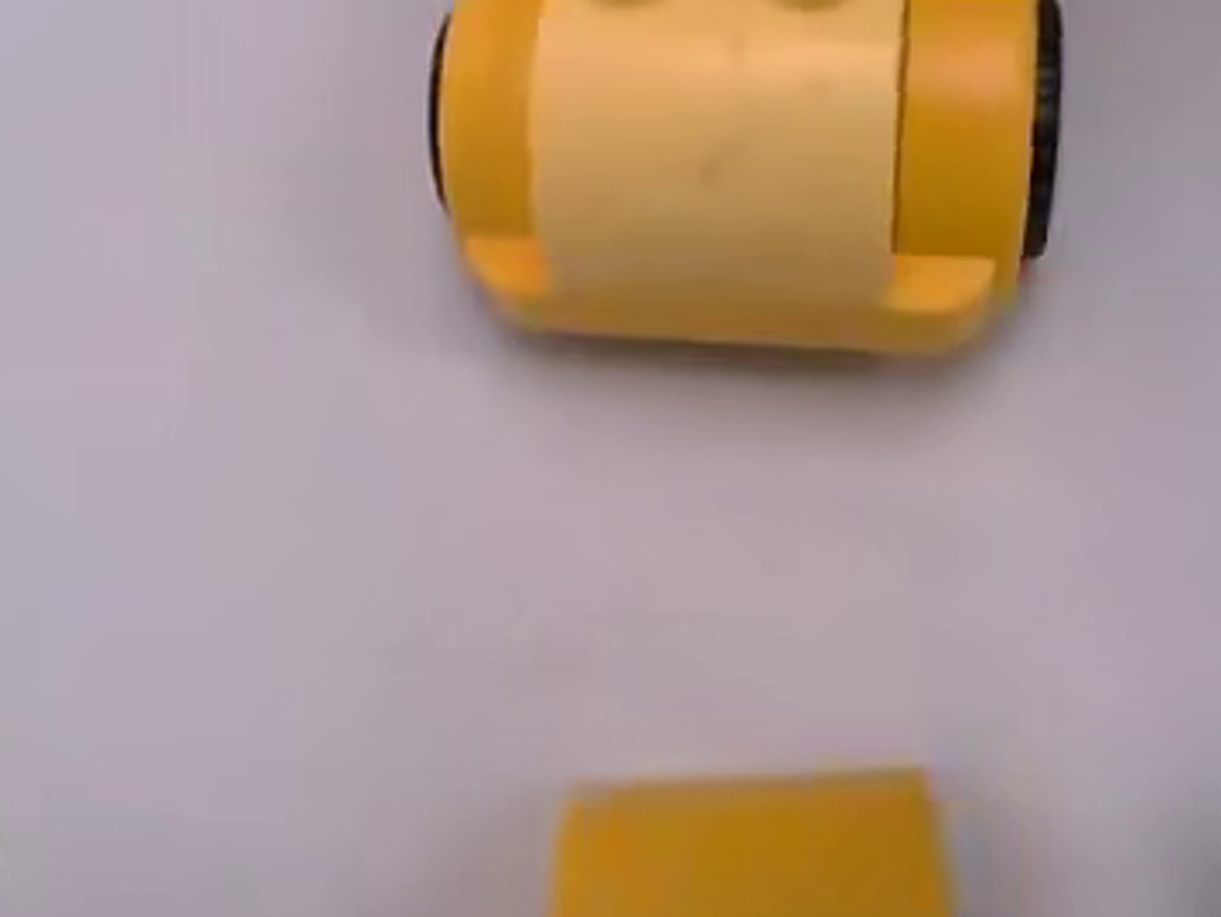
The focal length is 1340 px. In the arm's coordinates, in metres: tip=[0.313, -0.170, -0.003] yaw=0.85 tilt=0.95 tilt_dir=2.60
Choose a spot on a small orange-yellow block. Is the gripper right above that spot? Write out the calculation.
Small orange-yellow block: at (748, 908)
Going straight down, the gripper lands at: (664, 831)
Gap right in the picture ~ 0.007 m
Gap up in the picture ~ -0.007 m
Picture right, in the arm's axes = (cos(yaw), sin(yaw)) = (cos(0.85), sin(0.85)) = (0.660, 0.751)
Picture up, in the arm's axes = (-sin(yaw), cos(yaw)) = (-0.751, 0.660)
Move = gap right * picture right + gap up * picture up = 0.007 * (0.660, 0.751) + (-0.007) * (-0.751, 0.660) = (0.010, 0.001) m
New position = tip + move = (0.313, -0.170) + (0.010, 0.001) = (0.323, -0.169) m
Distance to move = sqrt(0.010**2 + 0.001**2) = 0.010 m
Lined up (within 0.02 m)? 0.010 < 0.02, so yes
